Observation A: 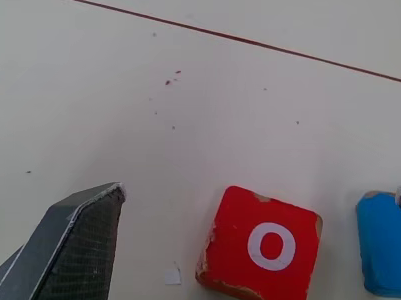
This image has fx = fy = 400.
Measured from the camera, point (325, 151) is 150 millimetres away.
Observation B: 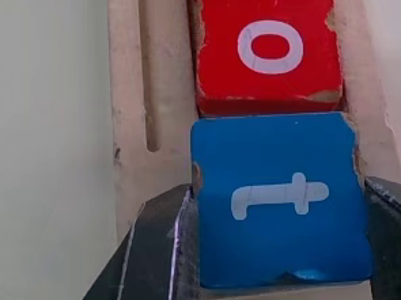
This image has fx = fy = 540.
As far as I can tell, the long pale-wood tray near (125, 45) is 128 millimetres from the camera.
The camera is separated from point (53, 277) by 124 millimetres.
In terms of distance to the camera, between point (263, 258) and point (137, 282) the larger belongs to point (263, 258).
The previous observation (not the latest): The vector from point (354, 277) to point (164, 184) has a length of 69 millimetres.
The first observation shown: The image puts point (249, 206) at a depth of 121 millimetres.
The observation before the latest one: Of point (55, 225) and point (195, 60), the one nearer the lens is point (55, 225).
